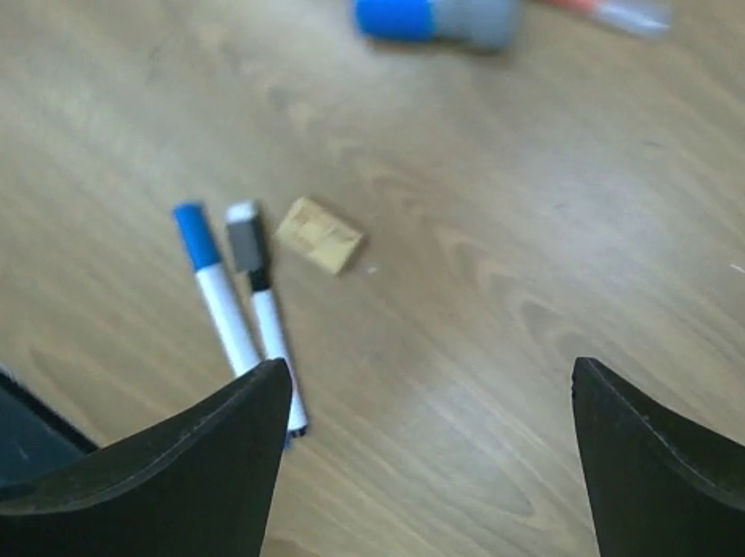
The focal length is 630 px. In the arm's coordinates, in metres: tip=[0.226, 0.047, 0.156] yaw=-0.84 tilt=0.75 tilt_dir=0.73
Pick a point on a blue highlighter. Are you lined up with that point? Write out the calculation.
Blue highlighter: pixel (436, 3)
Going straight down, the gripper lands at: (440, 293)
Error right in the picture ≈ 0.001 m
Error up in the picture ≈ 0.119 m
Picture right, in the arm's axes = (cos(yaw), sin(yaw)) = (cos(-0.84), sin(-0.84)) = (0.667, -0.745)
Picture up, in the arm's axes = (-sin(yaw), cos(yaw)) = (0.745, 0.667)
Move = error right × picture right + error up × picture up = 0.001 × (0.667, -0.745) + 0.119 × (0.745, 0.667) = (0.089, 0.079) m
Goal = tip + move = (0.226, 0.047) + (0.089, 0.079) = (0.315, 0.126) m
Length of the move = √(0.089² + 0.079²) = 0.119 m
Lined up (within 0.02 m)? 0.119 ≥ 0.02, so no
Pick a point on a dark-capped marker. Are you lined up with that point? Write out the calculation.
Dark-capped marker: pixel (262, 310)
Going straight down, the gripper lands at: (440, 293)
Error right in the picture ≈ -0.080 m
Error up in the picture ≈ -0.006 m
Picture right, in the arm's axes = (cos(yaw), sin(yaw)) = (cos(-0.84), sin(-0.84)) = (0.667, -0.745)
Picture up, in the arm's axes = (-sin(yaw), cos(yaw)) = (0.745, 0.667)
Move = error right × picture right + error up × picture up = -0.080 × (0.667, -0.745) + (-0.006) × (0.745, 0.667) = (-0.058, 0.056) m
Goal = tip + move = (0.226, 0.047) + (-0.058, 0.056) = (0.168, 0.103) m
Length of the move = √((-0.058)² + 0.056²) = 0.081 m
Lined up (within 0.02 m)? 0.081 ≥ 0.02, so no
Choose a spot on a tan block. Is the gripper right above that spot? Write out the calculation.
Tan block: pixel (320, 237)
Going straight down, the gripper lands at: (440, 293)
Error right in the picture ≈ -0.052 m
Error up in the picture ≈ 0.027 m
Picture right, in the arm's axes = (cos(yaw), sin(yaw)) = (cos(-0.84), sin(-0.84)) = (0.667, -0.745)
Picture up, in the arm's axes = (-sin(yaw), cos(yaw)) = (0.745, 0.667)
Move = error right × picture right + error up × picture up = -0.052 × (0.667, -0.745) + 0.027 × (0.745, 0.667) = (-0.015, 0.057) m
Goal = tip + move = (0.226, 0.047) + (-0.015, 0.057) = (0.211, 0.104) m
Length of the move = √((-0.015)² + 0.057²) = 0.059 m
Lined up (within 0.02 m)? 0.059 ≥ 0.02, so no
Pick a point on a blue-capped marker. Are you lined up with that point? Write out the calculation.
Blue-capped marker: pixel (215, 294)
Going straight down, the gripper lands at: (440, 293)
Error right in the picture ≈ -0.101 m
Error up in the picture ≈ 0.002 m
Picture right, in the arm's axes = (cos(yaw), sin(yaw)) = (cos(-0.84), sin(-0.84)) = (0.667, -0.745)
Picture up, in the arm's axes = (-sin(yaw), cos(yaw)) = (0.745, 0.667)
Move = error right × picture right + error up × picture up = -0.101 × (0.667, -0.745) + 0.002 × (0.745, 0.667) = (-0.066, 0.077) m
Goal = tip + move = (0.226, 0.047) + (-0.066, 0.077) = (0.160, 0.124) m
Length of the move = √((-0.066)² + 0.077²) = 0.101 m
Lined up (within 0.02 m)? 0.101 ≥ 0.02, so no
